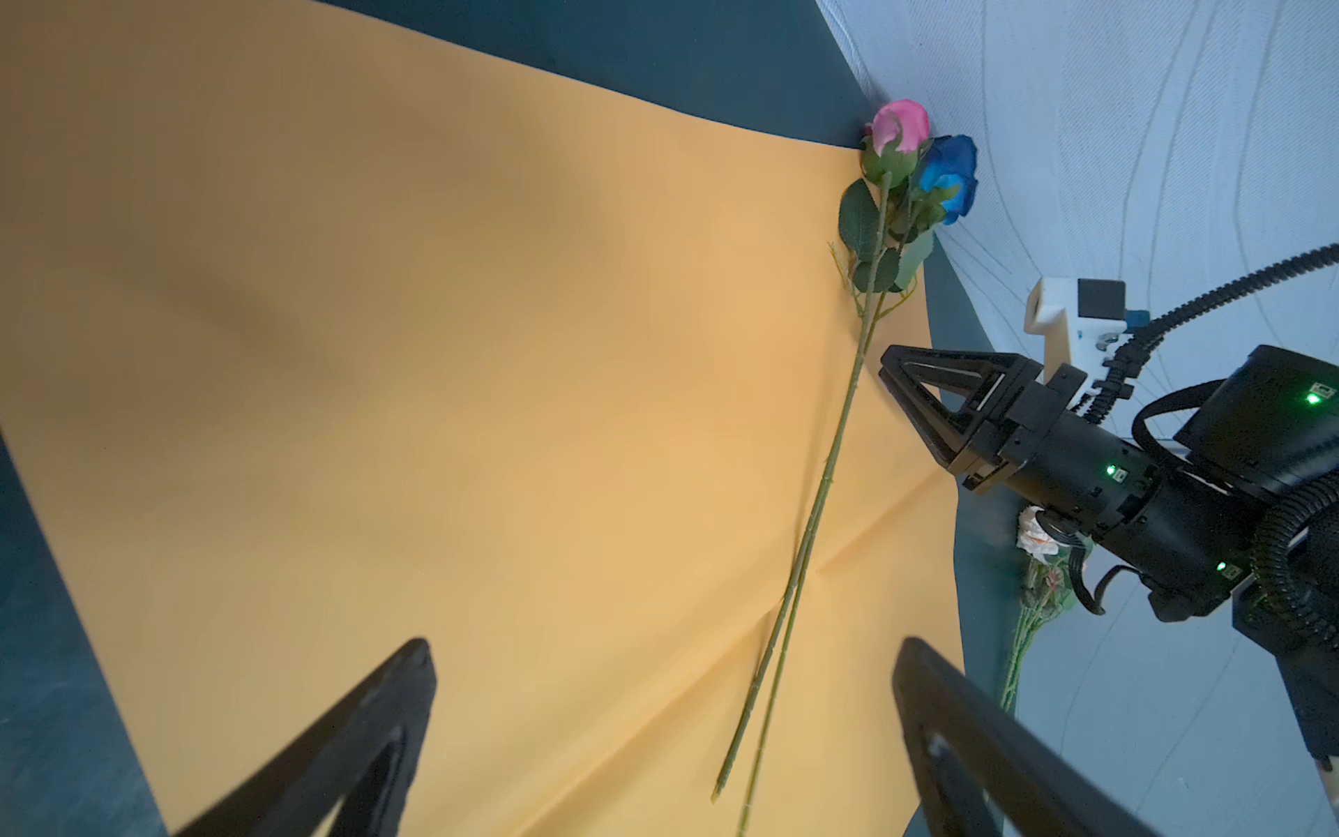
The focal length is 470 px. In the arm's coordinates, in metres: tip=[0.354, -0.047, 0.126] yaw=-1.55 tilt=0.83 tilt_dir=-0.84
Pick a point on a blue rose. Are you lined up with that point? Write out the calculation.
Blue rose: at (949, 173)
Spot straight below the gripper: (470, 554)
Offset right in the picture ~ 0.315 m
Offset up in the picture ~ 0.219 m
Picture right, in the arm's axes = (cos(yaw), sin(yaw)) = (cos(-1.55), sin(-1.55)) = (0.021, -1.000)
Picture up, in the arm's axes = (-sin(yaw), cos(yaw)) = (1.000, 0.021)
Move = offset right * picture right + offset up * picture up = 0.315 * (0.021, -1.000) + 0.219 * (1.000, 0.021) = (0.226, -0.310) m
Target = tip + move = (0.354, -0.047) + (0.226, -0.310) = (0.580, -0.357) m
Length of the move = sqrt(0.226**2 + (-0.310)**2) = 0.384 m
Lined up (within 0.02 m)? 0.384 >= 0.02, so no
